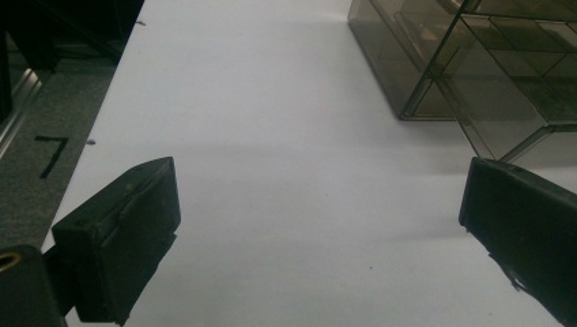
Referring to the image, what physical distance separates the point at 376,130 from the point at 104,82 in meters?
1.26

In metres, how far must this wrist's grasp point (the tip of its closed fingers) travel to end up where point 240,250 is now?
0.05

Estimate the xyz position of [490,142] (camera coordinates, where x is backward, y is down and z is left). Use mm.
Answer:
(-141, -10, -97)

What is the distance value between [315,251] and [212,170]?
2.65 inches

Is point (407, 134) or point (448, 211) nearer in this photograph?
point (448, 211)

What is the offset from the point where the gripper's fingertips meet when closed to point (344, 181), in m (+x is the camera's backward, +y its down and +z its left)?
(-0.053, 0.008, -0.021)

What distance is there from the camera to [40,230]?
0.76 metres

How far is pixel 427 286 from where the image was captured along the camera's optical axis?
0.13 meters

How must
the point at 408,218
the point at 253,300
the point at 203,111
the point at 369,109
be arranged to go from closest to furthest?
1. the point at 253,300
2. the point at 408,218
3. the point at 203,111
4. the point at 369,109

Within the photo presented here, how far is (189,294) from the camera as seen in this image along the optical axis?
11.8cm

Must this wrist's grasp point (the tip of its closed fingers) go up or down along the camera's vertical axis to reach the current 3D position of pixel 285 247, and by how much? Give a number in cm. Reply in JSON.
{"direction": "down", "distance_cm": 3.6}

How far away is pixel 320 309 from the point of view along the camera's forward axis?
0.395 feet

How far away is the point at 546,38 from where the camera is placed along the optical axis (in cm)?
17.0

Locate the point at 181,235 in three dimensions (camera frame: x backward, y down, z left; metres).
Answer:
(-0.134, 0.032, 0.049)

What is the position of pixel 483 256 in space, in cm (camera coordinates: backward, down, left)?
(-14.6, 4.6, -9.7)

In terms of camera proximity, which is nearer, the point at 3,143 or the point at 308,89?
the point at 308,89

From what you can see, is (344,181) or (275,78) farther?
(275,78)

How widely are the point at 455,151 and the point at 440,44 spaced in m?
0.07

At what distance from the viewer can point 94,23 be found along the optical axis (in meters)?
1.09

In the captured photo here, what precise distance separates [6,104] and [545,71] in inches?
52.59

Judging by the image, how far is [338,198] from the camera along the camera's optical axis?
157 millimetres

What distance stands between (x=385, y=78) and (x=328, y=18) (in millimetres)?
106

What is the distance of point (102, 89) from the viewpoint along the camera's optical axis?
111.4cm

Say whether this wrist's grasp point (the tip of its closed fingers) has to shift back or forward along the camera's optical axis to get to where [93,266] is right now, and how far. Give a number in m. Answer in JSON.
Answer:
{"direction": "back", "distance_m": 0.054}

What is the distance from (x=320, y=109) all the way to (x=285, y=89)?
30 millimetres

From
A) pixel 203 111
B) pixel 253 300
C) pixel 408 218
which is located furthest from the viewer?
pixel 203 111

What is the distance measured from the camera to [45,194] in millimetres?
826
